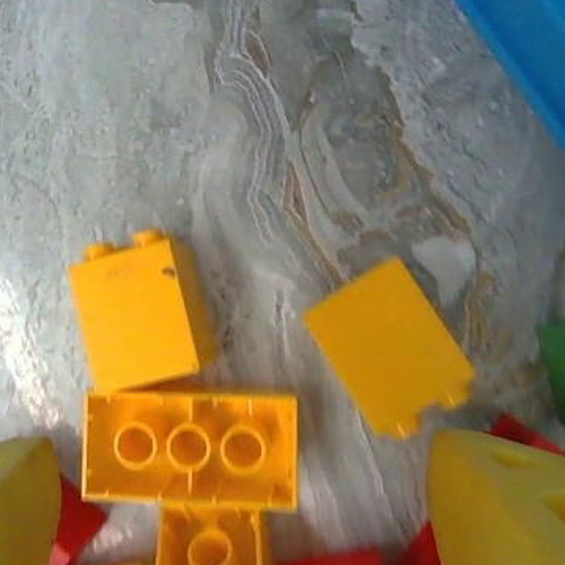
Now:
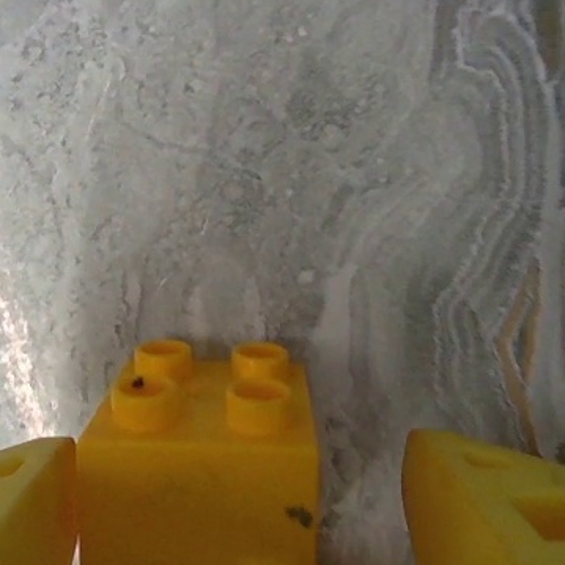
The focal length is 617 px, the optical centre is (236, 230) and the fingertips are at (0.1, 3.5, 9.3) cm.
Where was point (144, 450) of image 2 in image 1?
[98, 263]
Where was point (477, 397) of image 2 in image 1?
[285, 238]
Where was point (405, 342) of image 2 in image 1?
[238, 220]
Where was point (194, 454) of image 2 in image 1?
[117, 257]
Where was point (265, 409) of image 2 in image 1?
[147, 235]
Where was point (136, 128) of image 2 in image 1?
[83, 155]
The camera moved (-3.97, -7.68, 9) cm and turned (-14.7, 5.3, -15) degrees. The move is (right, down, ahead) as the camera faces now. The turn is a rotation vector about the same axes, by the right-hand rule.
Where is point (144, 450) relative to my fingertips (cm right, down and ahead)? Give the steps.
Match in image 1: (98, 263)
Lens distortion: small
Without the rotation = (98, 263) rotated by (14.7, -5.3, 15) degrees = (50, 56)
Disparity in y = 56 - 450 = -394 px
Pixels from centre = 56 - 230 = -174 px
Depth = (focal length * move down - pixels from centre * move ahead) / disparity = (617 * (-7.68) - (-174) * 9) / (-394) = (-4738.56 - (-1566)) / (-394) = -3172.56 / (-394) = 8.1 cm
Right of the camera = (x - centre x) * depth / focal length = (144 - 236) * 8.1 / 617 = -1.2 cm
Down from the camera = (y - centre y) * depth / focal length = (450 - 230) * 8.1 / 617 = 2.9 cm
From the fingertips = (right, down, depth) - fingertips = (-1.2, 2.9, 8.1) - (0.1, 3.5, 9.3) = (-1.3, -0.6, -1.2) cm
If I closed now, would that point be between the fingertips? maybe
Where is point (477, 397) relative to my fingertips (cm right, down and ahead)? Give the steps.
Match in image 1: (285, 238)
Lens distortion: small
Without the rotation = (285, 238) rotated by (14.7, -5.3, 15) degrees = (246, 84)
Disparity in y = 84 - 397 = -313 px
Pixels from centre = 84 - 230 = -146 px
Depth = (focal length * move down - pixels from centre * move ahead) / disparity = (617 * (-7.68) - (-146) * 9) / (-313) = (-4738.56 - (-1314)) / (-313) = -3424.56 / (-313) = 10.9 cm
Right of the camera = (x - centre x) * depth / focal length = (477 - 236) * 10.9 / 617 = 4.3 cm
Down from the camera = (y - centre y) * depth / focal length = (397 - 230) * 10.9 / 617 = 3.0 cm
From the fingertips = (right, down, depth) - fingertips = (4.3, 3.0, 10.9) - (0.1, 3.5, 9.3) = (4.2, -0.5, 1.6) cm
If I closed now, would that point be between the fingertips? no
